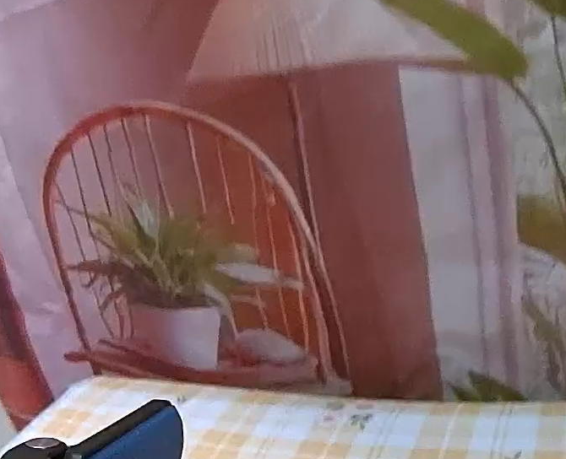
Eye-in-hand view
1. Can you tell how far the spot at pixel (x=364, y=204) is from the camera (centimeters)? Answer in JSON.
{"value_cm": 62}
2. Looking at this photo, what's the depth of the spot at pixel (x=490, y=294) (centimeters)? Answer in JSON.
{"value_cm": 60}
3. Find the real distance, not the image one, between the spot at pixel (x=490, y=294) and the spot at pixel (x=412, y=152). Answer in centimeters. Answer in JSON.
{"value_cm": 16}
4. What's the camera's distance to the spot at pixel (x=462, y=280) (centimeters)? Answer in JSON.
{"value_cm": 61}
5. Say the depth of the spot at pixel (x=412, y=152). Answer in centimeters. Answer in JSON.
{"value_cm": 58}
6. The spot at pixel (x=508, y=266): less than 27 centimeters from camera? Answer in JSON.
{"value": false}
